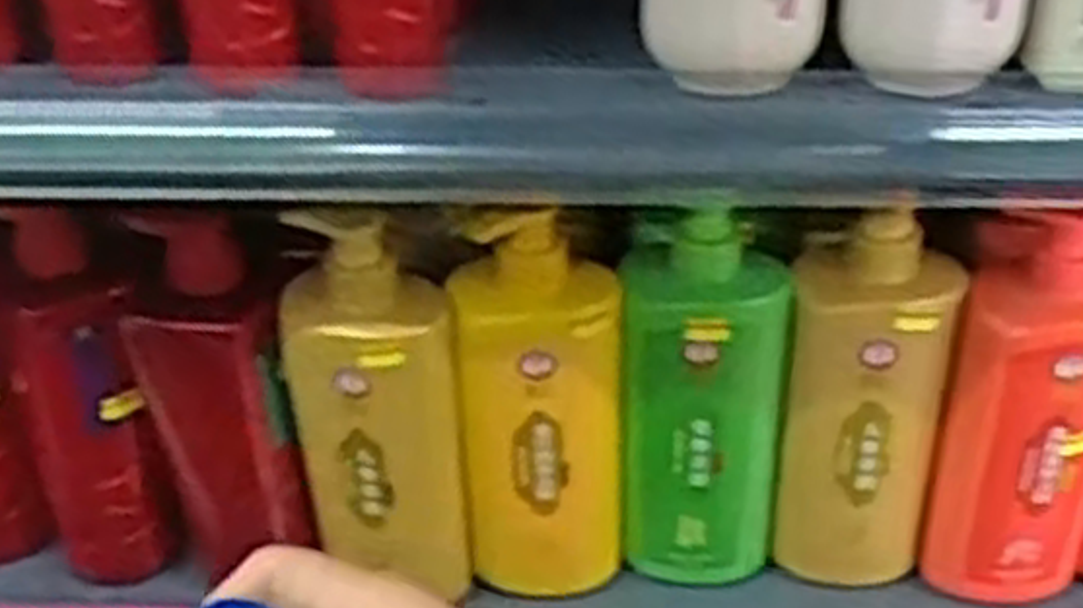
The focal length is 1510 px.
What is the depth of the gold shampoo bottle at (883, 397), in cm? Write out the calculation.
Endpoints: (886, 207), (857, 588)
Actual size ~ 20.6 cm
Size in pixels = sqrt((886 - 857)**2 + (588 - 207)**2) = 382 px
Distance = focal length * actual size / size in pixels = 1510 * 20.6 / 382 = 81.4 cm
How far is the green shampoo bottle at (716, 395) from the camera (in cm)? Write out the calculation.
Endpoints: (705, 208), (705, 585)
Actual size ~ 20.4 cm
Size in pixels = 585 - 208 = 377 px
Distance = focal length * actual size / size in pixels = 1510 * 20.4 / 377 = 81.7 cm
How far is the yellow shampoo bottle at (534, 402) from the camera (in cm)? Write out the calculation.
Endpoints: (534, 210), (534, 596)
Actual size ~ 20.4 cm
Size in pixels = 596 - 210 = 386 px
Distance = focal length * actual size / size in pixels = 1510 * 20.4 / 386 = 79.8 cm
